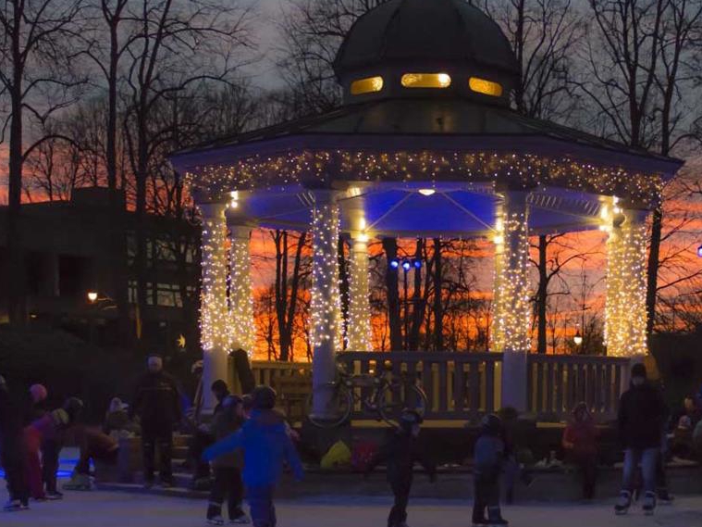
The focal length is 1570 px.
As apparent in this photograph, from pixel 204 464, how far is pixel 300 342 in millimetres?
43440

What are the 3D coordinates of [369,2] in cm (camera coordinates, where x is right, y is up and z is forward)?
(52, 736, 4446)

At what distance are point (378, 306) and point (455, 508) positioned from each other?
31924mm

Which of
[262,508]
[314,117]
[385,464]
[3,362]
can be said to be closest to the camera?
[262,508]

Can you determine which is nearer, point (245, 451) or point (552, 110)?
point (245, 451)

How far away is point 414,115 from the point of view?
2342 centimetres

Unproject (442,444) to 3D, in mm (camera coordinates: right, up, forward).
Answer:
(1282, -2525, 22005)

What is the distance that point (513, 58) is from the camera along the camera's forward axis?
2515cm

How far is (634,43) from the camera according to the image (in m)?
42.9

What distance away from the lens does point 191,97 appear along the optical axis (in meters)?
46.6

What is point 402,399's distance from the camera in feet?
71.8

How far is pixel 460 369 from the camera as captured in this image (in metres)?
22.2

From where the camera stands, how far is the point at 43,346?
40.4 m

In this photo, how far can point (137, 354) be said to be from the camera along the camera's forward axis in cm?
4501

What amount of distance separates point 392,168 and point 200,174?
3553mm

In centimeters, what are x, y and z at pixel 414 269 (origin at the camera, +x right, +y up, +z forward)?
(191, -17, 4700)

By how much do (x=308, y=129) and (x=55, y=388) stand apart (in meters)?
19.6

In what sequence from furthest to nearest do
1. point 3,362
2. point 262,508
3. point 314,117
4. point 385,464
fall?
1. point 3,362
2. point 314,117
3. point 385,464
4. point 262,508

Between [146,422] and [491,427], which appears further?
[146,422]

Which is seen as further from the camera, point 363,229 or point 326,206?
point 363,229

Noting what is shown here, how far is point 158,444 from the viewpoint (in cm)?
2116

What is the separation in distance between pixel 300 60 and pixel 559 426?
25176mm

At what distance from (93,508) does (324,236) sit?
5.77 metres
